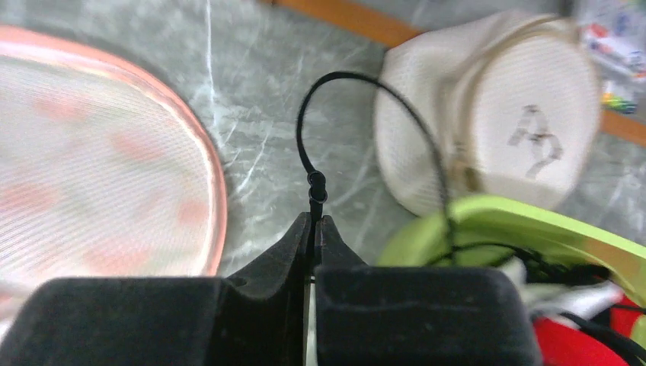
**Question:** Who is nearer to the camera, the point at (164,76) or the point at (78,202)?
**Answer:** the point at (78,202)

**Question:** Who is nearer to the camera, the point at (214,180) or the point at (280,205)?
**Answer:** the point at (214,180)

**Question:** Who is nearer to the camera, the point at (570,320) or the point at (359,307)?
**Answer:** the point at (359,307)

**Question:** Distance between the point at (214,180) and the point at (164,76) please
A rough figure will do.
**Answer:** about 78 millimetres

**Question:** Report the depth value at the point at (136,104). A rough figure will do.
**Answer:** about 209 millimetres

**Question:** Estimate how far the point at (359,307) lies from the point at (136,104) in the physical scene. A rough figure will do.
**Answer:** about 226 millimetres

